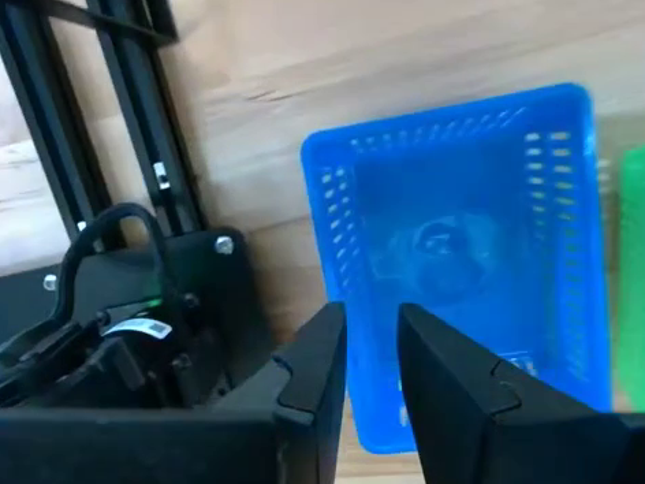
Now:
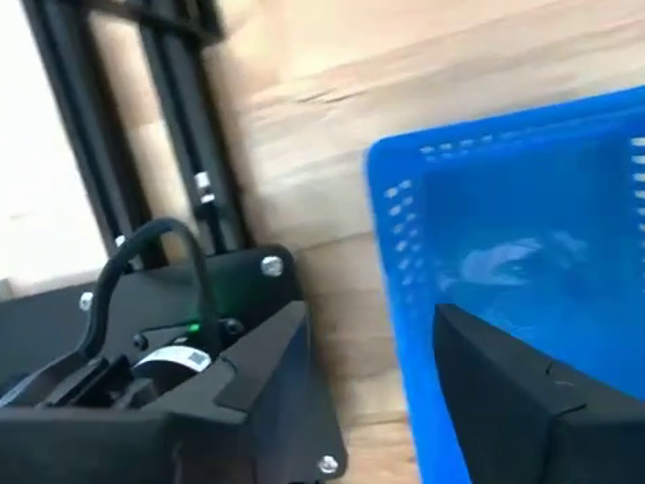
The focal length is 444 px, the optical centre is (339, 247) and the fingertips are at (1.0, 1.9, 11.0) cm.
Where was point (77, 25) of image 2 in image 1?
[37, 26]
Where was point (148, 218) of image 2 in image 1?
[108, 203]
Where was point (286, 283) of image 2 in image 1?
[236, 261]
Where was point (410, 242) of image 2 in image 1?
[343, 222]
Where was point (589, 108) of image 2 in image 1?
[480, 109]
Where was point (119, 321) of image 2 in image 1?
[83, 300]
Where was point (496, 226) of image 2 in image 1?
[416, 208]
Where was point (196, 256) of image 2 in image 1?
[156, 237]
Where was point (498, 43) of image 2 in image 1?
[419, 51]
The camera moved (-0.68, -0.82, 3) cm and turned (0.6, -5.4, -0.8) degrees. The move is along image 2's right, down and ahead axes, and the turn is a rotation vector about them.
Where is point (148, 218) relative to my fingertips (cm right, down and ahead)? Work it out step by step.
In image 1: (108, 203)
Lens distortion: small, but there's too little parallax to triangulate reliably
Depth ≈ 23.1 cm
Right of the camera = (x - centre x) · depth / focal length = (148 - 339) · 23.1 / 444 = -9.9 cm
Down from the camera = (y - centre y) · depth / focal length = (218 - 247) · 23.1 / 444 = -1.5 cm
From the fingertips = (right, down, depth) - fingertips = (-9.9, -1.5, 23.1) - (1.0, 1.9, 11.0) = (-10.9, -3.4, 12.1) cm
Is that point where the fingertips would close? no
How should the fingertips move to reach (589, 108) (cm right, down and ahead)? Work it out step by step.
In image 1: (480, 109)
Lens distortion: small
With the camera's turn undone = (480, 109) rotated by (-0.6, 5.4, 0.8) degrees = (529, 112)
Shift in x = 529 - 589 = -60 px
Pixels from centre = 529 - 339 = 190 px
Depth = (focal length · move right - pixels from centre · move ahead) / shift = (444 · (-0.68) - 190 · 3) / (-60) = (-301.92 - 570) / (-60) = -871.92 / (-60) = 14.5 cm
Right of the camera = (x - centre x) · depth / focal length = (589 - 339) · 14.5 / 444 = 8.2 cm
Down from the camera = (y - centre y) · depth / focal length = (108 - 247) · 14.5 / 444 = -4.5 cm
From the fingertips = (right, down, depth) - fingertips = (8.2, -4.5, 14.5) - (1.0, 1.9, 11.0) = (7.2, -6.4, 3.5) cm
Is that point where the fingertips would close? no
